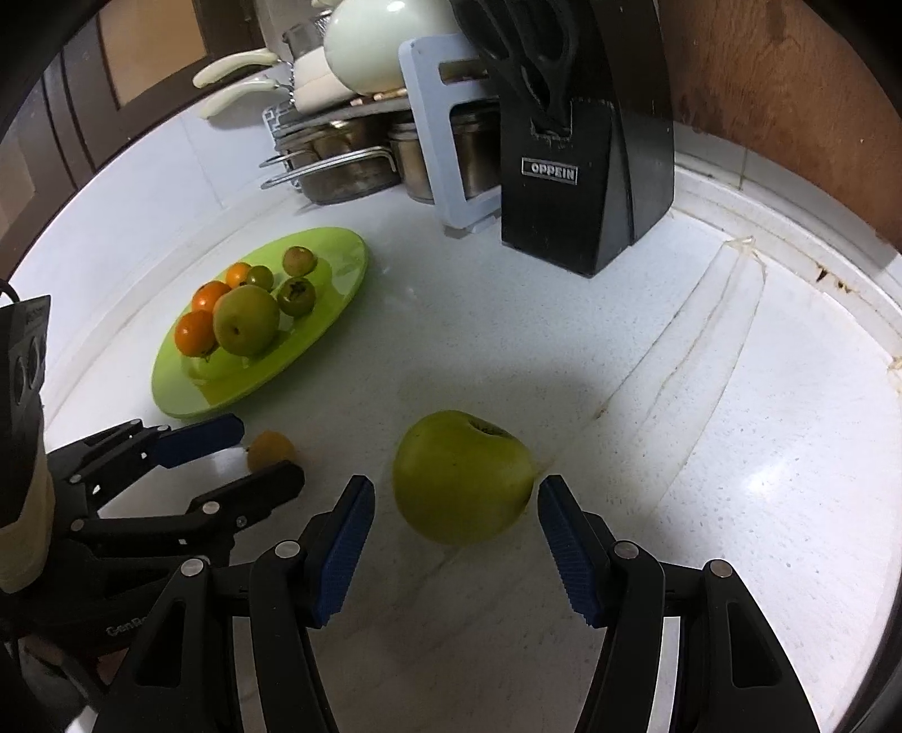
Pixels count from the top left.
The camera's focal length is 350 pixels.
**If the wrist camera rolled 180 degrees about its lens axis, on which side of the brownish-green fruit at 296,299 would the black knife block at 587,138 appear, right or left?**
Left.

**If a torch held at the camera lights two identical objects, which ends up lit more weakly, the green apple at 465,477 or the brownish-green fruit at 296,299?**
The brownish-green fruit.

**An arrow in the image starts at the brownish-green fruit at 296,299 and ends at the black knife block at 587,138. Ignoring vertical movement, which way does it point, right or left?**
Right.

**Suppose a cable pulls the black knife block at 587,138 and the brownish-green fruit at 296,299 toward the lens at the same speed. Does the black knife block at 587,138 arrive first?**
Yes.

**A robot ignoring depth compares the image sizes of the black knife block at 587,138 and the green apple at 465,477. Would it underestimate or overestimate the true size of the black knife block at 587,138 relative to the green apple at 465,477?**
Underestimate.

